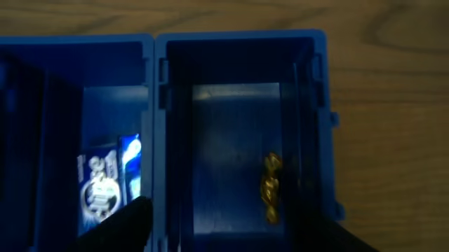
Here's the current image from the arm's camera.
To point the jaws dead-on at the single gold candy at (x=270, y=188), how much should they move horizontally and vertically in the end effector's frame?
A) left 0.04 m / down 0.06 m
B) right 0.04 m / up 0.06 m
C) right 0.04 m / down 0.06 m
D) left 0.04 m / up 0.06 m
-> C
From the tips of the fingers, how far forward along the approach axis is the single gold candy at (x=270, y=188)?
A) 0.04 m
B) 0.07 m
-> B
